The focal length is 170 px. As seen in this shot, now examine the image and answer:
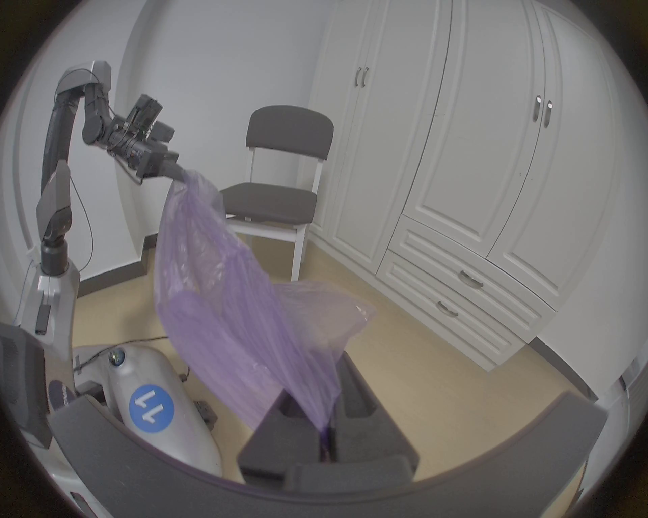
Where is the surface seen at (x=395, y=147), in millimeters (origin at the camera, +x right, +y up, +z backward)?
(309, 492, -652)

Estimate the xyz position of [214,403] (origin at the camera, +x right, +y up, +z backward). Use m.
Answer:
(-0.333, -0.434, -0.375)

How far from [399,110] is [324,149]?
376 millimetres

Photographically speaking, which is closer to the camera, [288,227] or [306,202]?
[288,227]

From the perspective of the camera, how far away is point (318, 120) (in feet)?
2.06

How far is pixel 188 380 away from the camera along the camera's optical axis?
1.328 feet

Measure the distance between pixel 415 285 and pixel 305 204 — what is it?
2.045 feet

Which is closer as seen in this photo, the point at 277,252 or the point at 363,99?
the point at 363,99

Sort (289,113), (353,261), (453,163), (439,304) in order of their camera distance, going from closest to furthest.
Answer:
(453,163) < (289,113) < (439,304) < (353,261)

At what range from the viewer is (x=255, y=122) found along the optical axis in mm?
620

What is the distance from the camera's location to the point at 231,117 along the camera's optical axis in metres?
0.77

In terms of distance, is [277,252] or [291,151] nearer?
[291,151]

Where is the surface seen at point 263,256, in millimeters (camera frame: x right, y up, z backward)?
(-371, 20, -1032)

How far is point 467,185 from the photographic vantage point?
0.50 metres

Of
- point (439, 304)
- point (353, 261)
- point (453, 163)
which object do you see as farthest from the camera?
point (353, 261)

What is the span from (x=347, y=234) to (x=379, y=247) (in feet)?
0.69

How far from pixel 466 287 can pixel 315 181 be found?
0.81 metres

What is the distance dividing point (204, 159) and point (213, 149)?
0.265ft

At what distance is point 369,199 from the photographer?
2.727ft

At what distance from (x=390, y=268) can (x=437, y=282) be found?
241 millimetres

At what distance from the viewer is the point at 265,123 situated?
2.048 feet

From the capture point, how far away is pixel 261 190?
0.65 metres

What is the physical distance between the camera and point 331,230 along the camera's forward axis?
1.09 m
